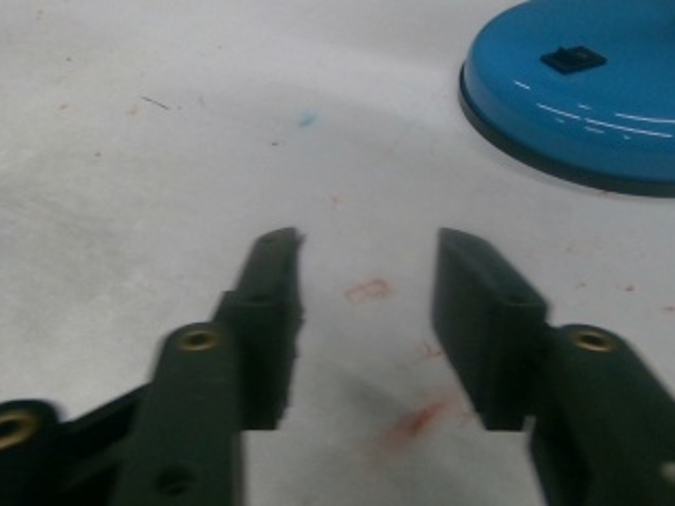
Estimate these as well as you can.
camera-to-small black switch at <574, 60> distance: 19 cm
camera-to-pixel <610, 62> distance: 19 cm
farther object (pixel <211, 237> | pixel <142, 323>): pixel <211, 237>
